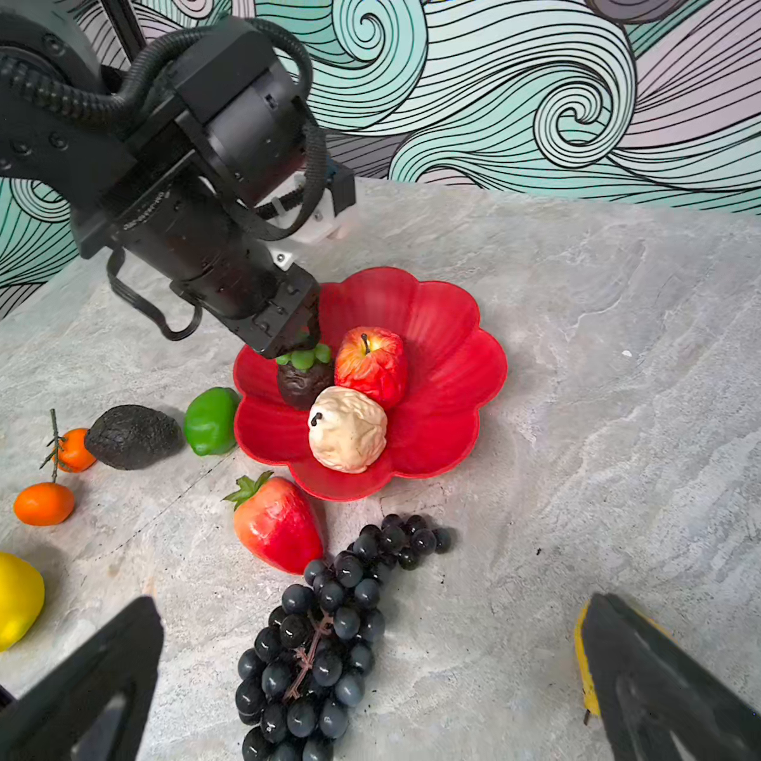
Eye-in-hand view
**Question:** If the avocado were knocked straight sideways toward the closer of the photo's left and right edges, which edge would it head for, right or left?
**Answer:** Left

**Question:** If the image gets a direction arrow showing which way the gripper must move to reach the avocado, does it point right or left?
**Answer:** Left

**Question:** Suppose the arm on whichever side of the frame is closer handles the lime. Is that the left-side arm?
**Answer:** Yes

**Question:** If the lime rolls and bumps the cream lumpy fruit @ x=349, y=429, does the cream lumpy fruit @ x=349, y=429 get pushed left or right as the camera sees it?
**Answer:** Right

